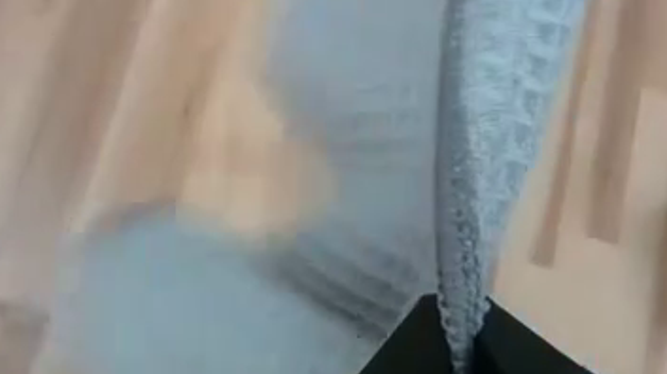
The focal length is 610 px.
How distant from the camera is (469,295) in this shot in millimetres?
95

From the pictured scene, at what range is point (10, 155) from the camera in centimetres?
32.2

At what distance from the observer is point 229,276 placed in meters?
0.33

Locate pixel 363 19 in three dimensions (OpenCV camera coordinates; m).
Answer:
(0.018, -0.097, 0.360)

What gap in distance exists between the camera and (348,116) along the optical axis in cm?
35.1

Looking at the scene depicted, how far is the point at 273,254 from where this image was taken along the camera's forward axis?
334 millimetres

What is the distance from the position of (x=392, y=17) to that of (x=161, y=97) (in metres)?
0.14

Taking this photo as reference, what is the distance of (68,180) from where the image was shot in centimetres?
32.5

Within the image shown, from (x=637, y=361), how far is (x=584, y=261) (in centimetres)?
7.2

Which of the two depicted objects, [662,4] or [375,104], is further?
[662,4]

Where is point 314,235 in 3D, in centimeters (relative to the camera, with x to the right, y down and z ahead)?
(-1.0, 2.7, 33.9)

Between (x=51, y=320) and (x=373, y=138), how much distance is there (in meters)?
0.19

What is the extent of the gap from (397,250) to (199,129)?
127 millimetres

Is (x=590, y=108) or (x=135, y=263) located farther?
(x=590, y=108)

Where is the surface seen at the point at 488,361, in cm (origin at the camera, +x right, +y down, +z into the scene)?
(2.0, 2.3, 7.7)

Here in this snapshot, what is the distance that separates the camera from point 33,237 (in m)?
0.32

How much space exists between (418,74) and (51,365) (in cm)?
24.8

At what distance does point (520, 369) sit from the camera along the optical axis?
0.07 m

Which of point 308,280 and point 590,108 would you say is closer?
point 308,280

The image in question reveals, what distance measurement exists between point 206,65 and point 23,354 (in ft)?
0.57

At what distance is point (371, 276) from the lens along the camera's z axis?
0.34 m
